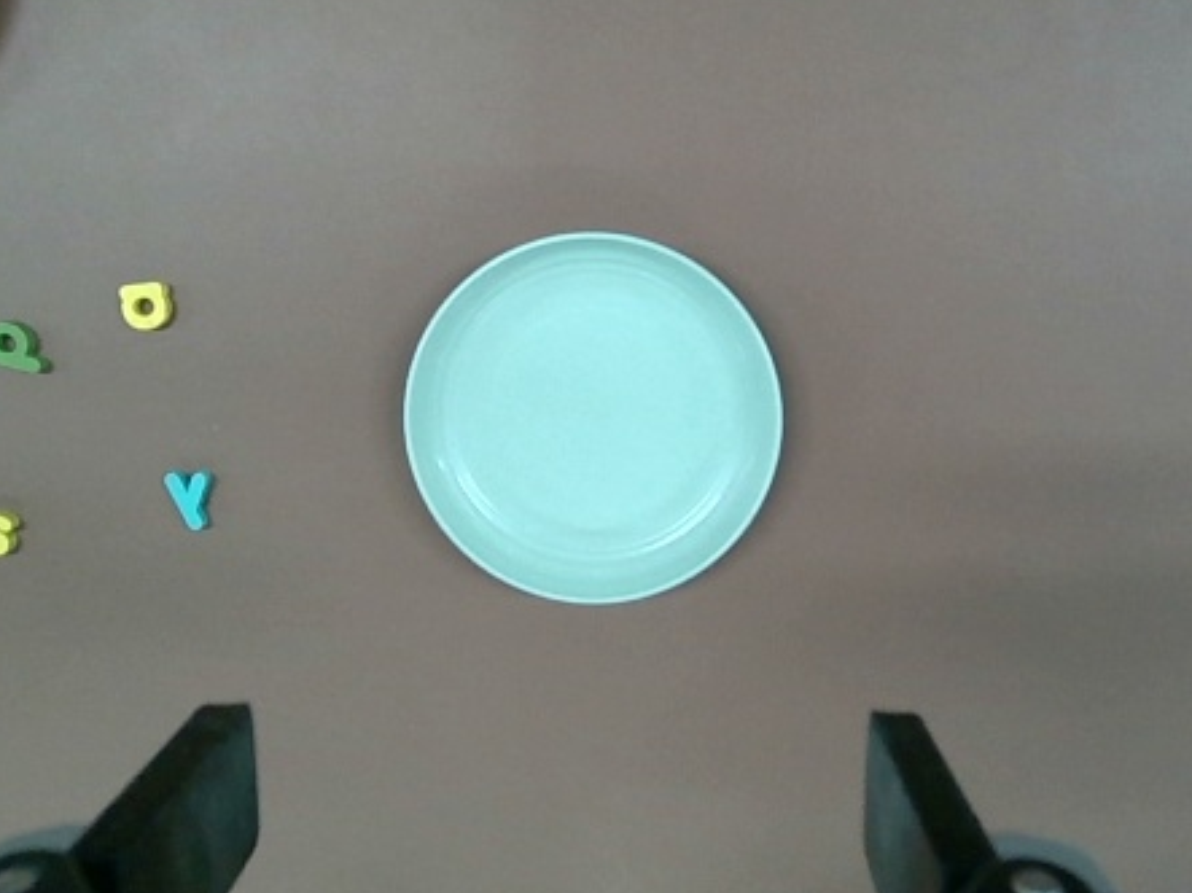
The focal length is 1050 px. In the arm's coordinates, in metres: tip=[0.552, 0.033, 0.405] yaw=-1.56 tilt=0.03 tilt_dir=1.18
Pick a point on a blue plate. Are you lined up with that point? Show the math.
Blue plate: at (593, 394)
Where the gripper would land: (634, 389)
Offset right in the image: about -0.023 m
Offset up in the image: about -0.002 m
Image right, in the arm's axes = (cos(yaw), sin(yaw)) = (cos(-1.56), sin(-1.56)) = (0.011, -1.000)
Image up, in the arm's axes = (-sin(yaw), cos(yaw)) = (1.000, 0.011)
Move = offset right * image right + offset up * image up = -0.023 * (0.011, -1.000) + (-0.002) * (1.000, 0.011) = (-0.002, 0.023) m
New position = tip + move = (0.552, 0.033) + (-0.002, 0.023) = (0.550, 0.056) m
Length of the move = sqrt((-0.002)^2 + 0.023^2) = 0.023 m
Lined up (within 0.02 m)? 0.023 >= 0.02, so no
